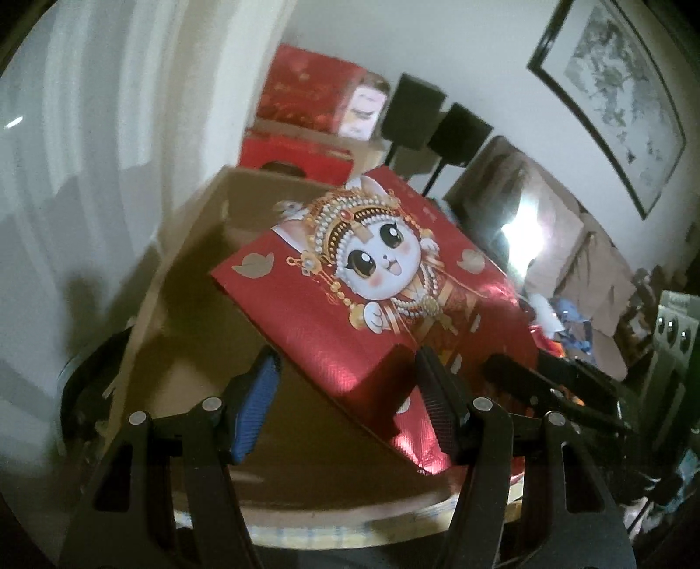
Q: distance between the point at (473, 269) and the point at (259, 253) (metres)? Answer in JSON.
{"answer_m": 0.137}
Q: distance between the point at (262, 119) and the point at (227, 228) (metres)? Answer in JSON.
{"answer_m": 0.374}
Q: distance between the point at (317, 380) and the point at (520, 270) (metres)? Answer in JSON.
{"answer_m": 0.812}
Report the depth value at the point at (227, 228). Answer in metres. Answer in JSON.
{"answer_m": 0.393}
